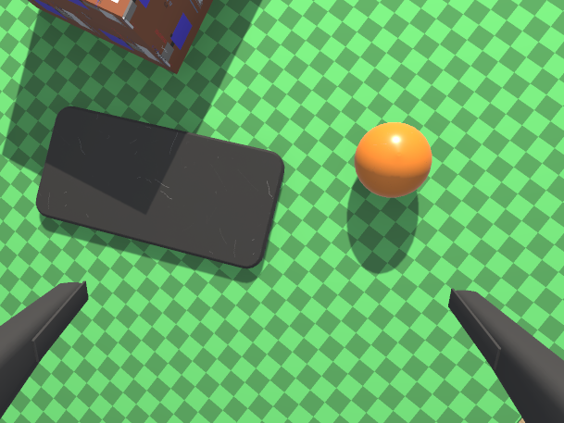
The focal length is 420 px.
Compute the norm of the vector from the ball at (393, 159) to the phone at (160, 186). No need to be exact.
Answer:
0.14 meters
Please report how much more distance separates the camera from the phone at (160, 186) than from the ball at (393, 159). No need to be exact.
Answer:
0.05 meters
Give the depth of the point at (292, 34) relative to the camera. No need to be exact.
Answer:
0.27 meters
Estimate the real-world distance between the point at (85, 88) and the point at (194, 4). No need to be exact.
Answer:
0.09 meters
